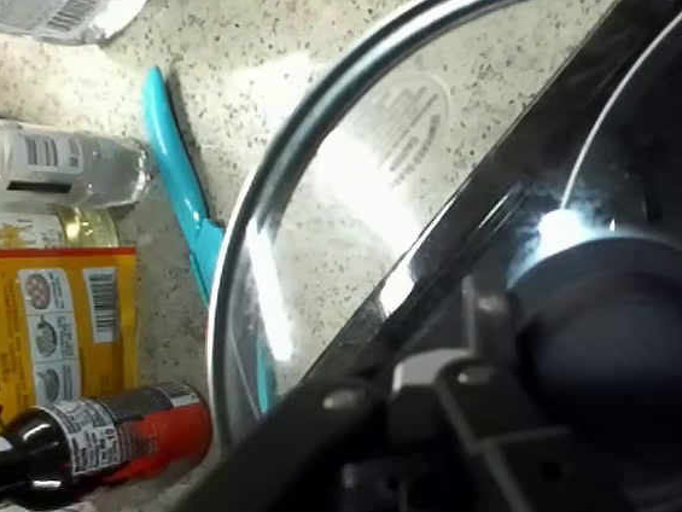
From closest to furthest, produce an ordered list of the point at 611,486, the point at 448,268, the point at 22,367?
1. the point at 611,486
2. the point at 448,268
3. the point at 22,367

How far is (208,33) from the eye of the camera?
1.627 ft

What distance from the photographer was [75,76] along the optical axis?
0.561 meters

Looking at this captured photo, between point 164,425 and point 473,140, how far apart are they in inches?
8.40

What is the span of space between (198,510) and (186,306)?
40.9 centimetres

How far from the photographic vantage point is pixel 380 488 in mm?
116

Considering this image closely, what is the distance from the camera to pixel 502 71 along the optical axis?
0.389 metres

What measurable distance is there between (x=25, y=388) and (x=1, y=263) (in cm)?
6.3

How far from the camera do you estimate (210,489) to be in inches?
4.13

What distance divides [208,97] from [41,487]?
213 mm

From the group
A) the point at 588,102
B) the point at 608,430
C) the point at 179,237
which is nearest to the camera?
the point at 608,430

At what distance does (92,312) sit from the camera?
0.504 meters

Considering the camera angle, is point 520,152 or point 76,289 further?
point 76,289

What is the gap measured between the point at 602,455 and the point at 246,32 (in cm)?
37.7

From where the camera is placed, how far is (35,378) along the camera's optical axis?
473 millimetres

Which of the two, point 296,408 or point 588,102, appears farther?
point 588,102

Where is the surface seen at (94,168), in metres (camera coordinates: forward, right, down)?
(0.491, -0.128, -0.046)

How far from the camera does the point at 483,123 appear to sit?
15.56 inches

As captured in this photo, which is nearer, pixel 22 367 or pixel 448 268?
pixel 448 268

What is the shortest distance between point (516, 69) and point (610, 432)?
265 mm

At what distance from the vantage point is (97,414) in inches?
17.47

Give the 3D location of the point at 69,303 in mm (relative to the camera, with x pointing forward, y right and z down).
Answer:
(495, -142, 25)

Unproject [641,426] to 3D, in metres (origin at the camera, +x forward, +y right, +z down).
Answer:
(0.147, 0.052, 0.030)
